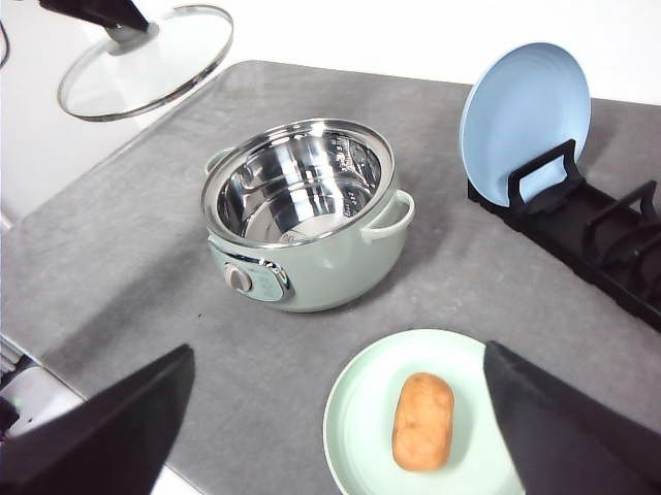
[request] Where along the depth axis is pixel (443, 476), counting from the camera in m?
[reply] Pixel (443, 476) sits about 0.422 m away.
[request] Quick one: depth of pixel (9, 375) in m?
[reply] Roughly 0.624 m.
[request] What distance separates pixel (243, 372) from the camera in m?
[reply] Maybe 0.544 m.
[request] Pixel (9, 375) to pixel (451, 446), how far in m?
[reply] ~0.576 m
